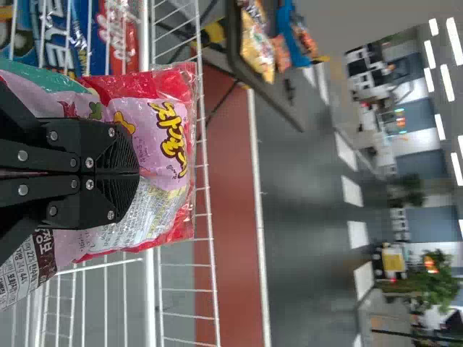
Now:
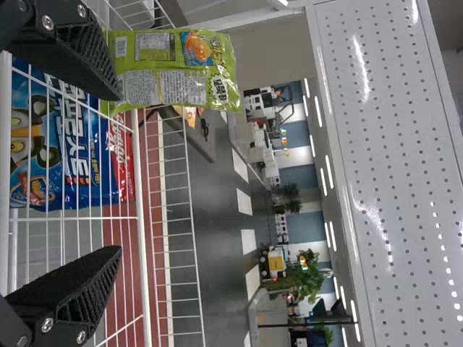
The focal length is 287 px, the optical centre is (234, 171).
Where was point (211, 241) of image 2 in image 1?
[311, 230]
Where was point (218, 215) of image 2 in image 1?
[319, 203]
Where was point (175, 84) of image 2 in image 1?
out of view
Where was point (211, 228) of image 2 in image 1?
[312, 216]
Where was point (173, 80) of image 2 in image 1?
out of view
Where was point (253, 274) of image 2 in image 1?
[364, 271]
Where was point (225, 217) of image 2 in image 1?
[328, 206]
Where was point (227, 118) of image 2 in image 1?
[329, 101]
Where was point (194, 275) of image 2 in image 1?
[291, 267]
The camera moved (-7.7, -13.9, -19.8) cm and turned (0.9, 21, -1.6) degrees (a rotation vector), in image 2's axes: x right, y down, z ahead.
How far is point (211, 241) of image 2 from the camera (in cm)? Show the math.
Match in image 1: (311, 230)
Lens distortion: small
Corrected for the turn = (311, 230) rotated by (-0.9, -21, 1.6) degrees = (202, 234)
Parallax in x = 202 − 211 = -9 px, too small to triangulate
Depth by eye ≈ 386.0 cm
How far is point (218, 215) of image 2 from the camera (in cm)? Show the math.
Match in image 1: (319, 203)
Lens distortion: small
Corrected for the turn = (319, 203) rotated by (-0.9, -21, 1.6) degrees = (211, 207)
Parallax in y = 207 − 215 = -8 px, too small to triangulate
Depth by eye ≈ 433.7 cm
